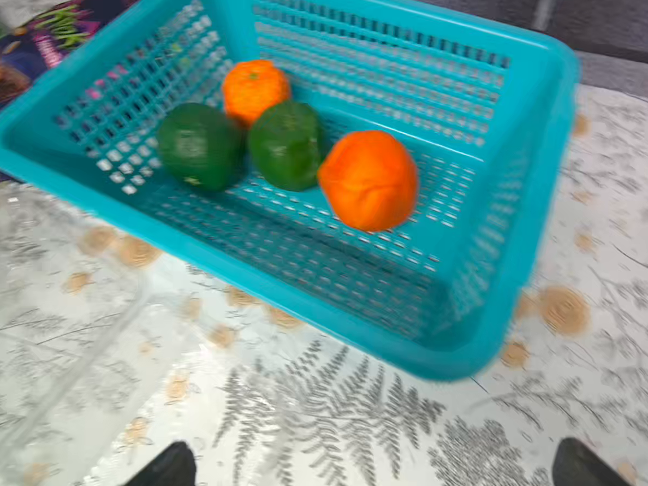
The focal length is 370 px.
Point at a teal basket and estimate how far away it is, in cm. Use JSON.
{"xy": [464, 83], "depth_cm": 32.2}
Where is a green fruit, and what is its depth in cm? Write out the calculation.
Pixel: (198, 136)
Edges: (186, 182), (218, 110)
Apparent size = √((218 - 186)² + (182 - 110)²) = 79 px
Real size ≈ 6.1 cm
Depth = focal length × real size / apparent size = 370 × 6.1 / 79 = 28.6 cm
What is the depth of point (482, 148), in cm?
34.9
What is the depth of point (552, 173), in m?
0.221
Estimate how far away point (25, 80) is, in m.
0.348
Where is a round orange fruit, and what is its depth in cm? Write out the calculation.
Pixel: (366, 175)
Edges: (328, 202), (412, 159)
Apparent size = √((412 - 328)² + (202 - 159)²) = 94 px
Real size ≈ 7.3 cm
Depth = focal length × real size / apparent size = 370 × 7.3 / 94 = 28.7 cm
